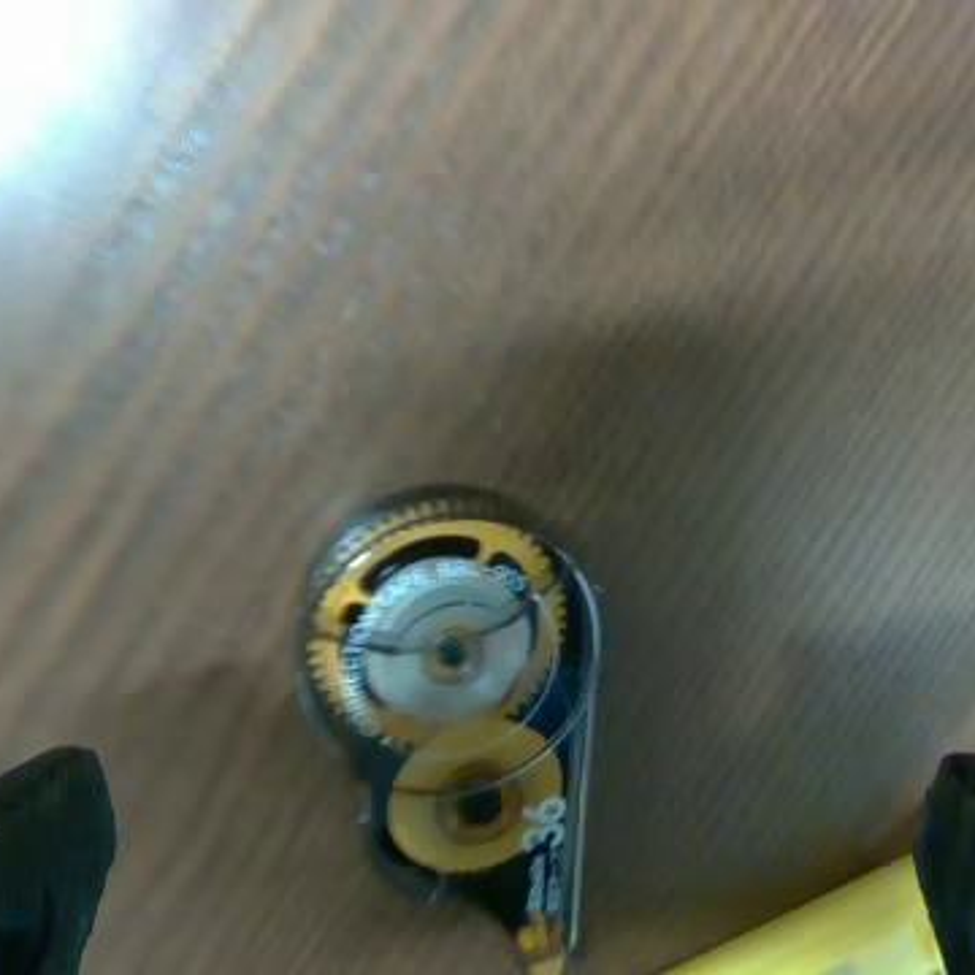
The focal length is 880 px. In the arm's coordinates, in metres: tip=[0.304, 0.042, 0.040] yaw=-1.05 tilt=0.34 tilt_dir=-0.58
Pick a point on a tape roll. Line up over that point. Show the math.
Tape roll: pixel (456, 830)
Spot straight below the gripper: (415, 627)
Error right in the image ≈ 0.006 m
Error up in the image ≈ -0.038 m
Image right, in the arm's axes = (cos(yaw), sin(yaw)) = (cos(-1.05), sin(-1.05)) = (0.498, -0.867)
Image up, in the arm's axes = (-sin(yaw), cos(yaw)) = (0.867, 0.498)
Move = error right · image right + error up · image up = 0.006 · (0.498, -0.867) + (-0.038) · (0.867, 0.498) = (-0.030, -0.024) m
Goal = tip + move = (0.304, 0.042) + (-0.030, -0.024) = (0.274, 0.018) m
Length of the move = √((-0.030)² + (-0.024)²) = 0.038 m
Lined up before the move (within 0.02 m)? 0.038 ≥ 0.02, so no
